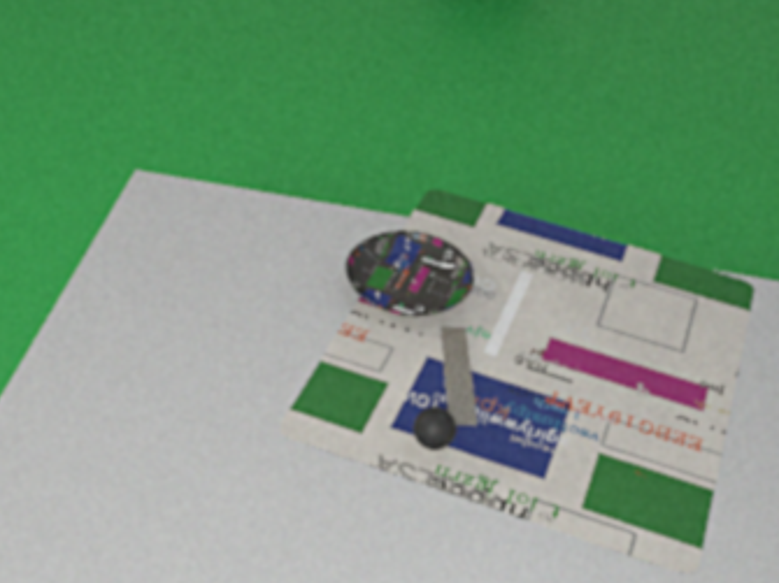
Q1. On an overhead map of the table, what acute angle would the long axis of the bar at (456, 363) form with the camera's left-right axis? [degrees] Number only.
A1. 88

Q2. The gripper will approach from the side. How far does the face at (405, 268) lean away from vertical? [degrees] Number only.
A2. 90

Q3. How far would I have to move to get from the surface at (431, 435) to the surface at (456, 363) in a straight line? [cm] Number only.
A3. 12

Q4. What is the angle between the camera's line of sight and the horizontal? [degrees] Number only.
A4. 41

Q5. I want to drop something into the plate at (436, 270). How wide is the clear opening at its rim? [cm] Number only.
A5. 13

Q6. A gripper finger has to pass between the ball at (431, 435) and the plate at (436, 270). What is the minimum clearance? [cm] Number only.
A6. 14

